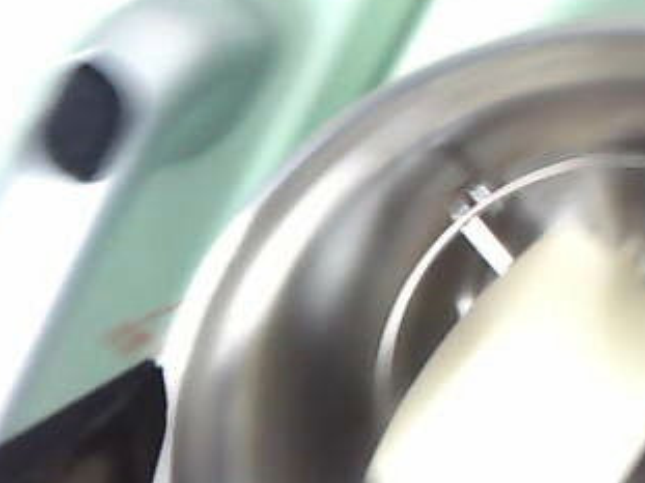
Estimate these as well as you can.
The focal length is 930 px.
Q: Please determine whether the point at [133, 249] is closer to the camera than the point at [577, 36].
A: no
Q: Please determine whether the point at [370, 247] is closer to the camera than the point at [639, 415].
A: no
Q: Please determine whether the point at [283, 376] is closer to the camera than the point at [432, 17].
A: yes
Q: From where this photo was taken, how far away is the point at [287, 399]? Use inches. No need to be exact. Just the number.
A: 7
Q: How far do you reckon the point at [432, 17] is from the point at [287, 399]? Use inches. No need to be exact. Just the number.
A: 4
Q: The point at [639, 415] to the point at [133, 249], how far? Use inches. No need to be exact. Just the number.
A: 4
